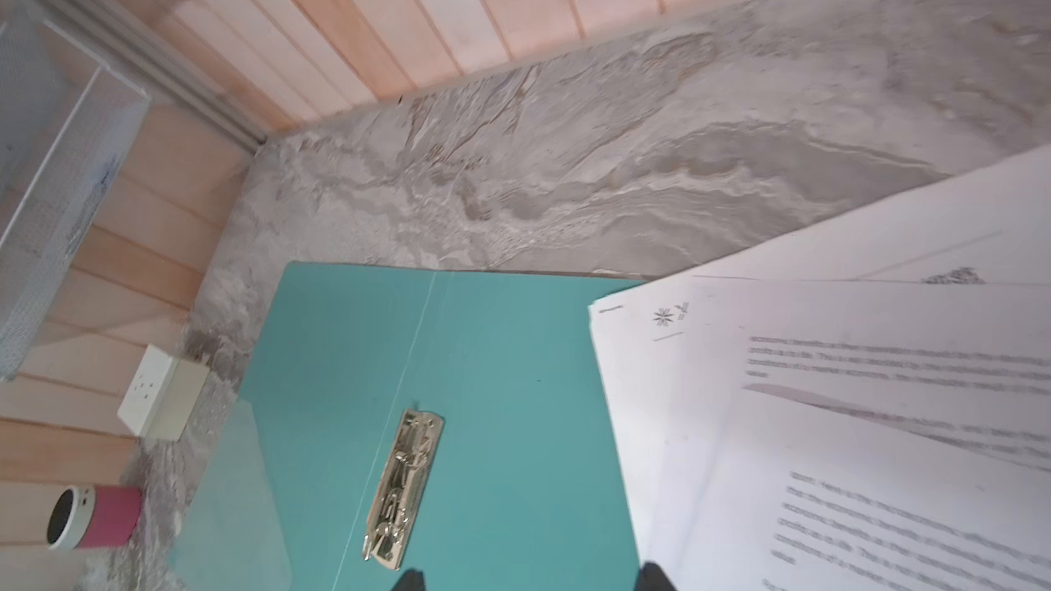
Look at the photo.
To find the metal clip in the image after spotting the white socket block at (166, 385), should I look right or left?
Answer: right
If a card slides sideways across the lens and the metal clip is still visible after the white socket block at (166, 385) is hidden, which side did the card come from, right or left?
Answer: left
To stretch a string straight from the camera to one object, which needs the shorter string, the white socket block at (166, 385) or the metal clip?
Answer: the metal clip
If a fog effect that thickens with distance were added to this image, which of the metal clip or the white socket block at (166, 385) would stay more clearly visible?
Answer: the metal clip
